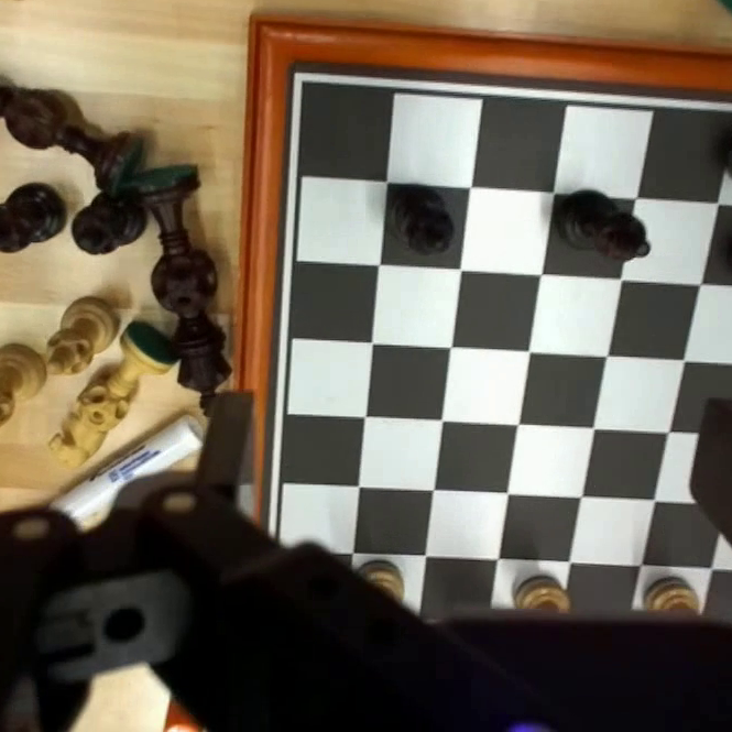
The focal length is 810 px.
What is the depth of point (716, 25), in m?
0.370
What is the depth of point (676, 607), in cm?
44.2
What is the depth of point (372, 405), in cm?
40.7
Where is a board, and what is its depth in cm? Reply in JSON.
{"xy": [484, 378], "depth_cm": 40.3}
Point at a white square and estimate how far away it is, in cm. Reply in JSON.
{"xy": [435, 128], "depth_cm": 36.3}
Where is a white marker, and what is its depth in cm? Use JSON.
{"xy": [176, 441], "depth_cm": 41.5}
